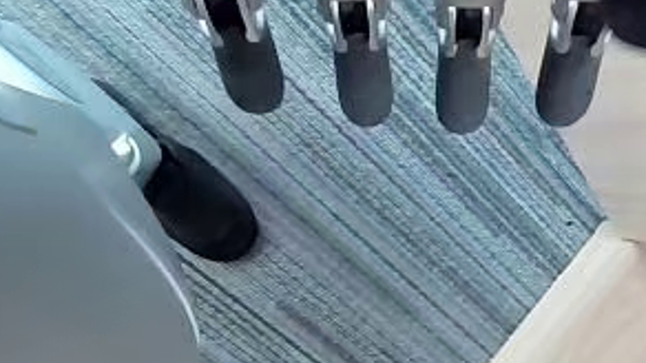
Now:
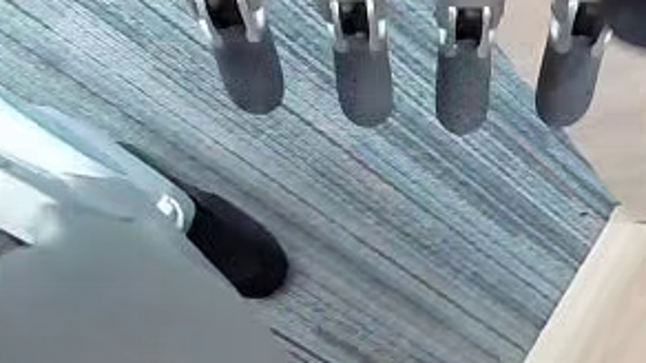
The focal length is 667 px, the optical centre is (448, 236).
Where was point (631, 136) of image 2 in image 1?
[626, 147]
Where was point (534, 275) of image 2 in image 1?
[510, 278]
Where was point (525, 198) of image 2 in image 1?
[512, 198]
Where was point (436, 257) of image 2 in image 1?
[413, 246]
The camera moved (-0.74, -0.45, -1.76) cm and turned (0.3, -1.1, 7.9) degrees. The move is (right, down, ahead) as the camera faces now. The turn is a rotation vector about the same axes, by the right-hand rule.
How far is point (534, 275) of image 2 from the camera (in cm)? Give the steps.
Same point in image 1: (510, 278)
Lens distortion: small
Corrected for the turn = (510, 278) rotated by (-0.3, 1.1, -7.9) degrees = (528, 272)
Disparity in x = 528 − 534 = -6 px, too small to triangulate
Depth by eye ≈ 72.1 cm
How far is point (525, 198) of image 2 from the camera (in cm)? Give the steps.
Same point in image 1: (512, 198)
Lens distortion: small
Corrected for the turn = (512, 198) rotated by (-0.3, 1.1, -7.9) degrees = (519, 192)
Disparity in x = 519 − 525 = -6 px, too small to triangulate
Depth by eye ≈ 71.0 cm
